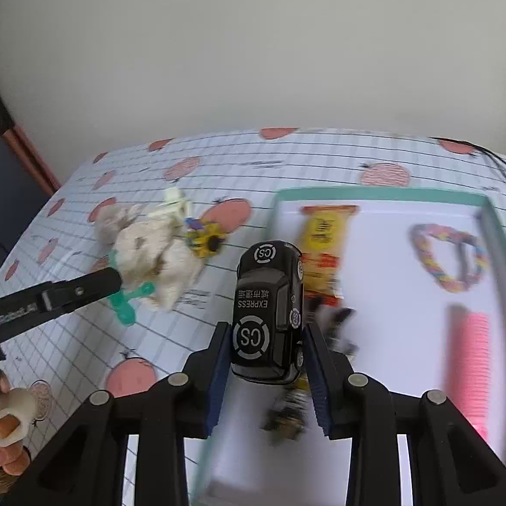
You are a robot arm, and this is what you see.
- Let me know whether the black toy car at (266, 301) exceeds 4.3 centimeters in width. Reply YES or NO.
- NO
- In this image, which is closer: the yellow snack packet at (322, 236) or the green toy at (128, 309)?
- The green toy
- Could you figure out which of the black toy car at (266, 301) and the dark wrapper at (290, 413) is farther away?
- The dark wrapper
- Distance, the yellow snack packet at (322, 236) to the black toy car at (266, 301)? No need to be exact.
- 0.12 meters
